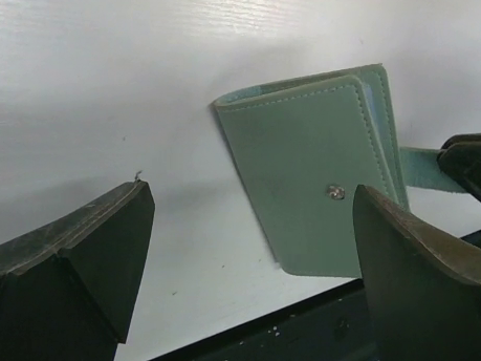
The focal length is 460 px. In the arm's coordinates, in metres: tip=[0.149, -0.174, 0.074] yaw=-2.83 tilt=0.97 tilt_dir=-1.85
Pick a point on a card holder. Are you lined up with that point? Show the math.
Card holder: at (311, 166)
Spot straight below the gripper: (158, 162)
Gap right in the image ~ 0.057 m
Gap up in the image ~ -0.003 m
Image right, in the arm's axes = (cos(yaw), sin(yaw)) = (cos(-2.83), sin(-2.83)) = (-0.952, -0.307)
Image up, in the arm's axes = (-sin(yaw), cos(yaw)) = (0.307, -0.952)
Move = gap right * image right + gap up * image up = 0.057 * (-0.952, -0.307) + (-0.003) * (0.307, -0.952) = (-0.055, -0.015) m
New position = tip + move = (0.149, -0.174) + (-0.055, -0.015) = (0.094, -0.189) m
Length of the move = sqrt((-0.055)**2 + (-0.015)**2) = 0.057 m
Lined up (within 0.02 m)? 0.057 >= 0.02, so no
